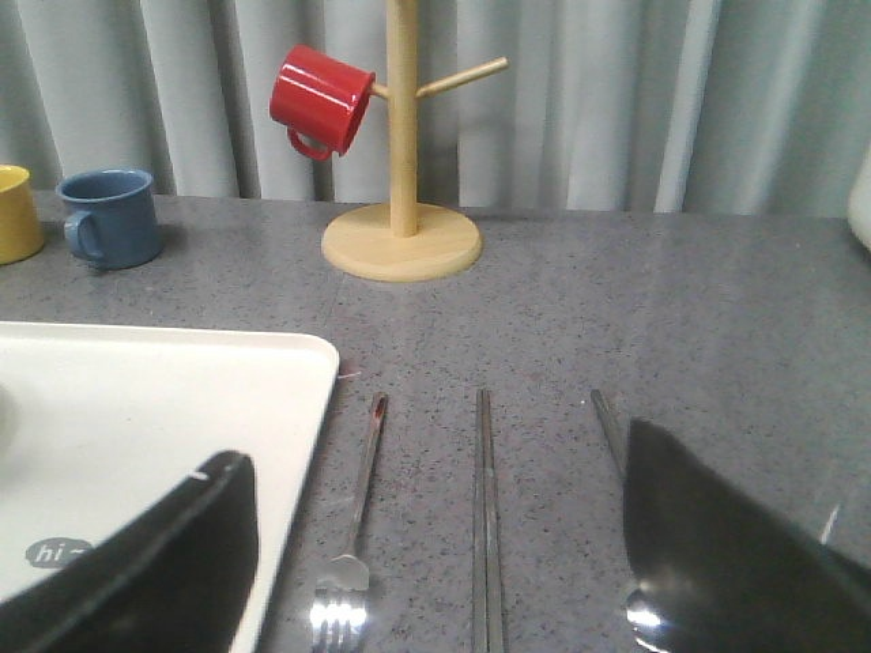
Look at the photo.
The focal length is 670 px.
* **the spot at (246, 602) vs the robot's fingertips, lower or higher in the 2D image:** Lower.
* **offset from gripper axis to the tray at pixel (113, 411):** Left 20 centimeters / down 14 centimeters.
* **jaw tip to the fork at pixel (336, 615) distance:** 22 centimeters.
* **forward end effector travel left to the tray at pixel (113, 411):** 27 centimeters.
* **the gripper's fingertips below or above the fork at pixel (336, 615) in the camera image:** Above.
